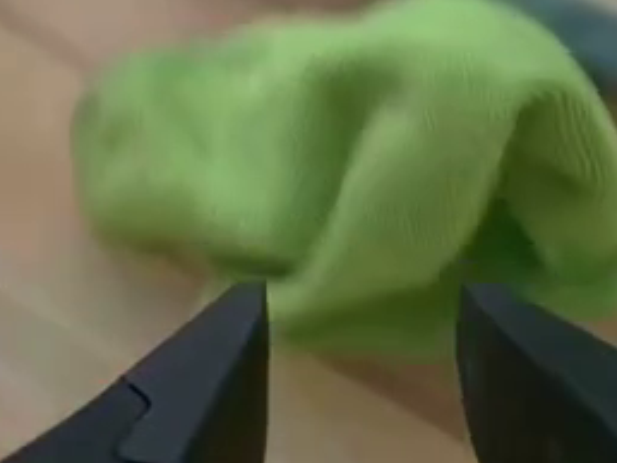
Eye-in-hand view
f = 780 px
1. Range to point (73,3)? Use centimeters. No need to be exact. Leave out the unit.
34
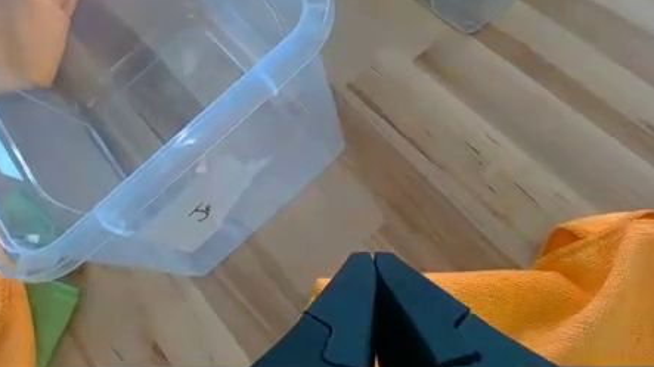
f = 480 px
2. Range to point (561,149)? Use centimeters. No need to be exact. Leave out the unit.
31
